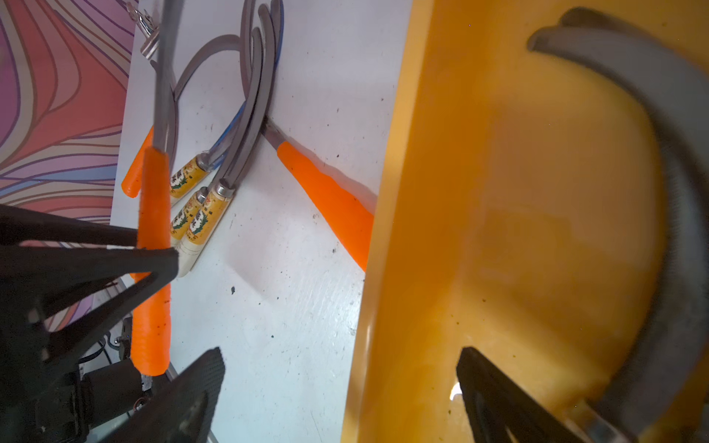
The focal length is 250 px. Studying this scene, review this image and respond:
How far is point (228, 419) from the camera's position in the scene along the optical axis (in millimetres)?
257

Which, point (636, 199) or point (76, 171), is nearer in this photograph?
point (636, 199)

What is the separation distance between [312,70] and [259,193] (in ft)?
0.366

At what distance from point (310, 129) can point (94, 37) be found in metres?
0.494

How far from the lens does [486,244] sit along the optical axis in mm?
133

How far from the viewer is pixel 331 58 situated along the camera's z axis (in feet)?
0.635

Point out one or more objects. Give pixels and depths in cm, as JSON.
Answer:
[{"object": "yellow tray", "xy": [499, 192], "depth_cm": 12.9}]

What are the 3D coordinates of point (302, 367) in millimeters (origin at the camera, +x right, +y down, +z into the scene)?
(-34, 112, 205)

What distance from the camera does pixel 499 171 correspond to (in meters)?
0.128

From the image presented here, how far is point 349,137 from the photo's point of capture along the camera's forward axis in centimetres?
18.3

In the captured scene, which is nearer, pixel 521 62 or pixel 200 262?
pixel 521 62

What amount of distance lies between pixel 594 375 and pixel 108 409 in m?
0.484

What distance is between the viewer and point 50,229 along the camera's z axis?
132 millimetres

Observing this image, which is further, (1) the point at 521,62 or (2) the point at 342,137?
(2) the point at 342,137

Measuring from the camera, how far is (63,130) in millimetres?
424

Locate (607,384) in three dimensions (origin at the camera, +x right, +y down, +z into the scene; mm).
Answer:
(115, 66, 108)

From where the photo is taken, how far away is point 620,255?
0.108 metres

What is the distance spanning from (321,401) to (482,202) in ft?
0.586
